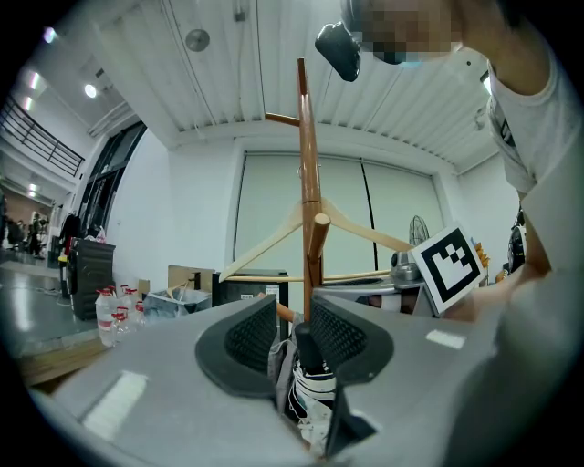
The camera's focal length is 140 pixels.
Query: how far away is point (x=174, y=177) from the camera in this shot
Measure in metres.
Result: 1.36m
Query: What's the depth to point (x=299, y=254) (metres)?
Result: 1.49m
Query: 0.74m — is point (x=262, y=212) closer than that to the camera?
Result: No
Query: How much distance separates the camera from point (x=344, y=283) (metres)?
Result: 0.17m
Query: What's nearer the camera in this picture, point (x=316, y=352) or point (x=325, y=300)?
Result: Point (x=325, y=300)
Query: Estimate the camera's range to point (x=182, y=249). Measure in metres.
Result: 1.22m
